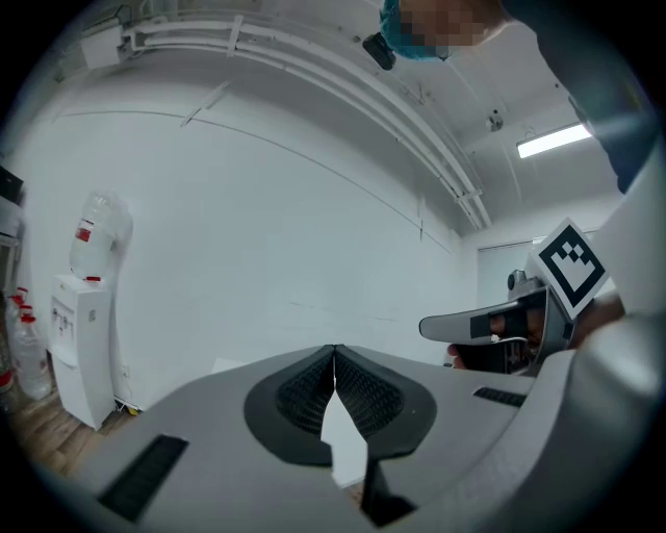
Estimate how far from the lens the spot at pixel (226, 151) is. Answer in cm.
About 80.8 cm
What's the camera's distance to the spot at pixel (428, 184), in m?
About 1.962 m
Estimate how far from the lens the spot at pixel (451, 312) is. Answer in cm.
About 189.9 cm
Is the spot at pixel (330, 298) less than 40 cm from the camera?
No
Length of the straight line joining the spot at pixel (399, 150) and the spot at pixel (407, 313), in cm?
About 205.4 cm
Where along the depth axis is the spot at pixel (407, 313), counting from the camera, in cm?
About 142.7 cm
